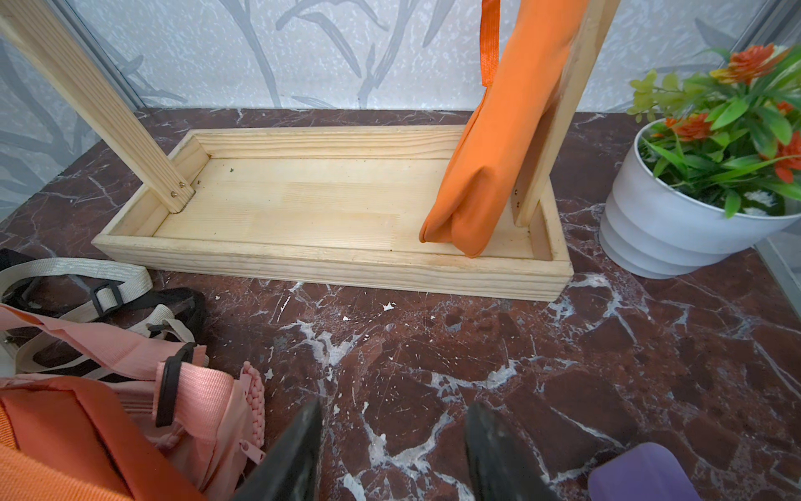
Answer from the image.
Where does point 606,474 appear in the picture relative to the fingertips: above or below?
Below
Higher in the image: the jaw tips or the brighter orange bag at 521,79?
The brighter orange bag at 521,79
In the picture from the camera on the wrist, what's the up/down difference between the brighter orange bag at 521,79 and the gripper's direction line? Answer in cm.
9.7 cm up
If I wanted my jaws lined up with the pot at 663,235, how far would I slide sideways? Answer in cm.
24.7 cm right
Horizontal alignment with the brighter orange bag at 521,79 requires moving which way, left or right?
Right
